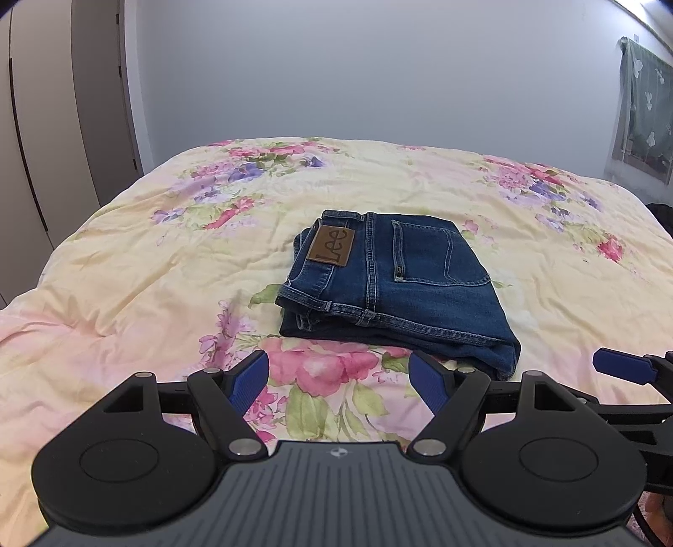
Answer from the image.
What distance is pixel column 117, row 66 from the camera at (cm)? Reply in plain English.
I'd say 164.2 centimeters.

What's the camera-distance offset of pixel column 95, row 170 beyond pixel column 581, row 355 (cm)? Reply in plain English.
Roughly 150.1 centimeters farther from the camera.

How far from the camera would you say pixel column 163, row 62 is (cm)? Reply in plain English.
Somewhere near 183.4 centimeters.

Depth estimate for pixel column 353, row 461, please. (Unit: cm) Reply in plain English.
About 5.7 centimeters from the camera.

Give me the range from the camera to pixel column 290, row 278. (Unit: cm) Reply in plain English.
The depth is 38.0 centimeters.

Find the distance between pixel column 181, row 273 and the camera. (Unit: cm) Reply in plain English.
It's 40.6 centimeters away.

